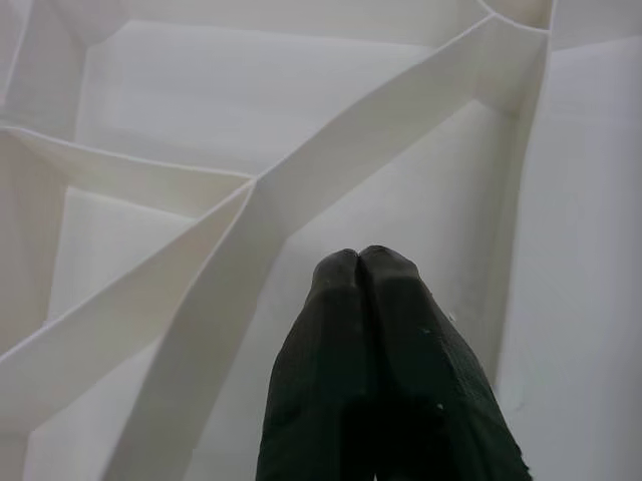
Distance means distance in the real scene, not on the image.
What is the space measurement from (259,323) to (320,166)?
56 mm

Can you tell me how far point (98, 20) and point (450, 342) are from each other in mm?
209

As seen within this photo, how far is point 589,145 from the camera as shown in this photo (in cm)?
12.8

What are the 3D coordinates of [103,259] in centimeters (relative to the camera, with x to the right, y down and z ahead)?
(-8.5, 0.8, 15.5)

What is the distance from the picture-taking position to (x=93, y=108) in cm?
17.7

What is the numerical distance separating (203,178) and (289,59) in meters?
0.07

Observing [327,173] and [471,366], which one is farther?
[327,173]

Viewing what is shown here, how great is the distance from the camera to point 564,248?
0.386 ft

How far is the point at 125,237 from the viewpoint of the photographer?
15.7cm

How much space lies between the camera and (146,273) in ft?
0.41

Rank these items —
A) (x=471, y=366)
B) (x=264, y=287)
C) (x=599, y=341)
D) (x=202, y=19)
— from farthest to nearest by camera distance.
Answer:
1. (x=202, y=19)
2. (x=264, y=287)
3. (x=599, y=341)
4. (x=471, y=366)

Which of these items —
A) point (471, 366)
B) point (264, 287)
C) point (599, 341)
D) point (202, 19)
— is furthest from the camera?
point (202, 19)

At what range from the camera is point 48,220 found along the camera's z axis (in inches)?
6.39

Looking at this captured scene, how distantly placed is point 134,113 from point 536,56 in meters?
0.15

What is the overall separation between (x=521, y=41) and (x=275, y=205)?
9.5 cm

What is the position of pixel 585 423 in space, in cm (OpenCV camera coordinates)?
(6.5, 4.7, 10.2)

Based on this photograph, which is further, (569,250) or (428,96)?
(428,96)

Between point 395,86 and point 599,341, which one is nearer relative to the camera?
point 599,341

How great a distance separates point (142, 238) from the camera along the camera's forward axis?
15.4cm

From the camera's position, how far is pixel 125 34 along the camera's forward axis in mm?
188

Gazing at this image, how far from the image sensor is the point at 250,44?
18.0 cm

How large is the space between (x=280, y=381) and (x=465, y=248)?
8.4 centimetres

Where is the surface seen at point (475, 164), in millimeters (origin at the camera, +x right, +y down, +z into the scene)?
(50, -24, 135)
